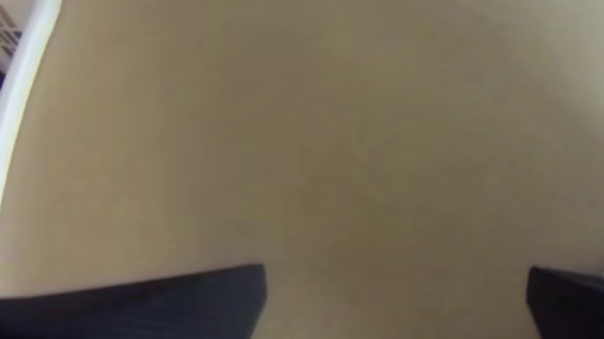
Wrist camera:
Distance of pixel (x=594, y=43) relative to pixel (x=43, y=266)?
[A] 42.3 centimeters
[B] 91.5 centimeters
[A]
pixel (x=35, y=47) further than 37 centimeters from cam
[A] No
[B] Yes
[A]
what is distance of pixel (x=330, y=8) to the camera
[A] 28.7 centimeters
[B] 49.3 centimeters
[A]
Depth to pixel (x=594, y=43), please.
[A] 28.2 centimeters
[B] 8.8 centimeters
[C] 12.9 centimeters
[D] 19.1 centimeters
[A]
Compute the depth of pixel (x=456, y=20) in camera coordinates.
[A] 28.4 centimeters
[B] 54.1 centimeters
[A]
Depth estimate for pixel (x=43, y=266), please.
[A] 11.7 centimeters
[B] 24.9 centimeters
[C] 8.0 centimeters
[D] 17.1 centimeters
[B]
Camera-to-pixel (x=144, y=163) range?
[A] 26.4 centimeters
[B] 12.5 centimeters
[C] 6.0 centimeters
[A]
